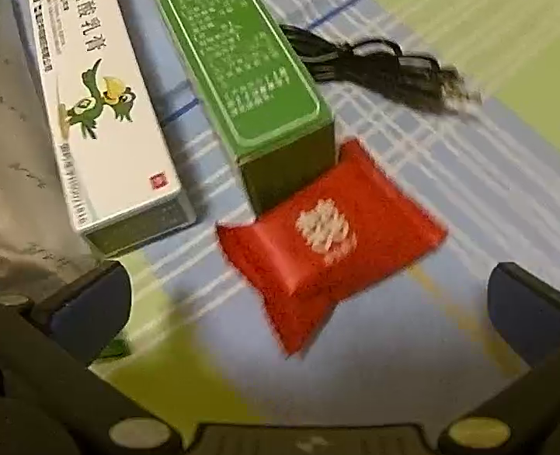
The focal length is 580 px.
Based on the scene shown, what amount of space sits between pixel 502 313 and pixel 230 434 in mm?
85

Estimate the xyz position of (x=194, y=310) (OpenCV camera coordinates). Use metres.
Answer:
(-0.029, 0.028, 0.194)

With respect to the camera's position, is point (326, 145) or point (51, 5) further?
point (51, 5)

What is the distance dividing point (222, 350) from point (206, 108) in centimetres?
7.8

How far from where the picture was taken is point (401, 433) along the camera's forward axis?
0.214ft

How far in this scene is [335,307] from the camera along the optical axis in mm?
189

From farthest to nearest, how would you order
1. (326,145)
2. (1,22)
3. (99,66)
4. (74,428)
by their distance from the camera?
(1,22) > (99,66) > (326,145) > (74,428)

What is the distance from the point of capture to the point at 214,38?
16.9 centimetres

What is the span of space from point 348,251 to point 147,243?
7.4 centimetres

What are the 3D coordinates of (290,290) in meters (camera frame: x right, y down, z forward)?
(0.003, 0.019, 0.173)

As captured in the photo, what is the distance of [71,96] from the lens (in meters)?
0.200

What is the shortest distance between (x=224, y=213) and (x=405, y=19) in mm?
114

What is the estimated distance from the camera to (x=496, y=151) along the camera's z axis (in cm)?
20.6

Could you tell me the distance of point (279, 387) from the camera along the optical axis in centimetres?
18.1

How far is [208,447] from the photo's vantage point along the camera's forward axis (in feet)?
0.209

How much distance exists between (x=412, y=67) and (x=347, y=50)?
0.027m

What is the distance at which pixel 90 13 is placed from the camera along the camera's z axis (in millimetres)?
215

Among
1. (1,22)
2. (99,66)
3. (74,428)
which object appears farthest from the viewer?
(1,22)

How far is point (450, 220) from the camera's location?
0.197 meters

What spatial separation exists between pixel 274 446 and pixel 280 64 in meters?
0.124

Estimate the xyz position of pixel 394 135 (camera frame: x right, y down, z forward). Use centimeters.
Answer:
(4.3, -3.4, 21.3)

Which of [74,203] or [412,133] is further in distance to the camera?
[412,133]

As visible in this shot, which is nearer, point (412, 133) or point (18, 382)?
point (18, 382)
